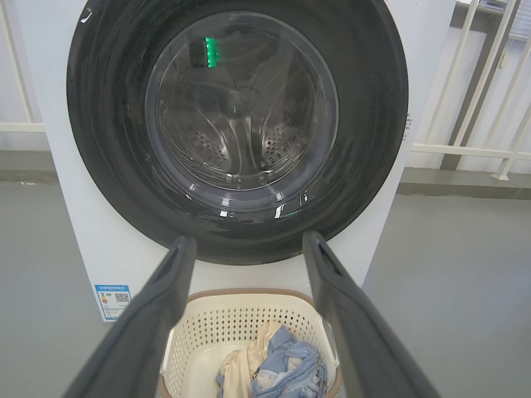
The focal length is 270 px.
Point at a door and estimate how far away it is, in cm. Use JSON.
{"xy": [374, 110], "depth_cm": 38.2}
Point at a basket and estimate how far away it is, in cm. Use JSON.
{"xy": [202, 332], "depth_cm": 54.1}
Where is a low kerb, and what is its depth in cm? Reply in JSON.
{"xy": [500, 185], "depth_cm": 132.3}
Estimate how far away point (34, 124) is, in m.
1.114
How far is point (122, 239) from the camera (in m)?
0.476
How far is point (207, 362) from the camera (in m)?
0.527
